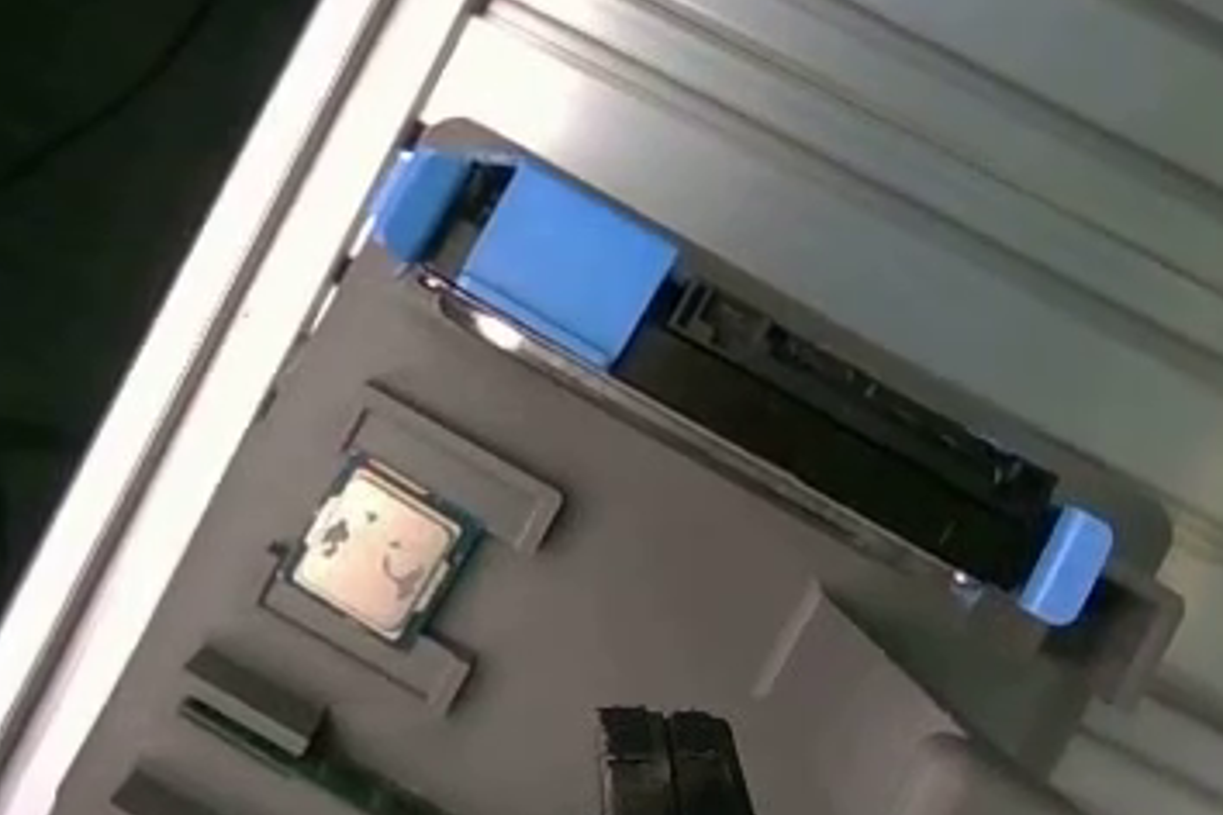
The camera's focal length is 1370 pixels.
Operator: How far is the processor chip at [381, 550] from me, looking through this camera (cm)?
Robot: The depth is 33.3 centimeters.
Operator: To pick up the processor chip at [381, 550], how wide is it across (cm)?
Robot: Probably around 3.5 centimeters.
